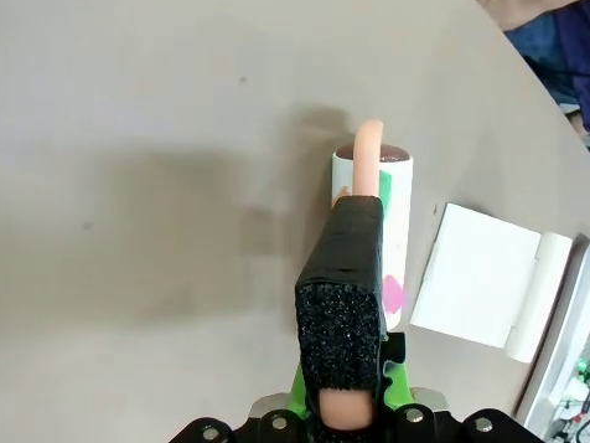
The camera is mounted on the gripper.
How far away does the surface at column 109, row 185 sit from the point where this was shot?
[A] 35 centimeters
[B] 18 centimeters
Answer: B
What depth does the camera see the surface at column 87, row 396 at?
[A] 7 centimeters
[B] 19 centimeters
[C] 11 centimeters
[D] 4 centimeters
Answer: B
please estimate depth for the surface at column 129, row 293
[A] 20 centimeters
[B] 9 centimeters
[C] 41 centimeters
[D] 87 centimeters
Answer: A
Could you figure out which of the surface at column 203, row 314 and the surface at column 26, row 161 is farther away?
[A] the surface at column 26, row 161
[B] the surface at column 203, row 314
Answer: B
i need the depth for the surface at column 93, row 220
[A] 29 centimeters
[B] 18 centimeters
Answer: B
Depth to the surface at column 73, row 216, please.
[A] 62 centimeters
[B] 33 centimeters
[C] 17 centimeters
Answer: C
Compute the norm of the vector from the surface at column 129, row 293 to the surface at column 26, row 161.
[A] 12 centimeters
[B] 8 centimeters
Answer: B
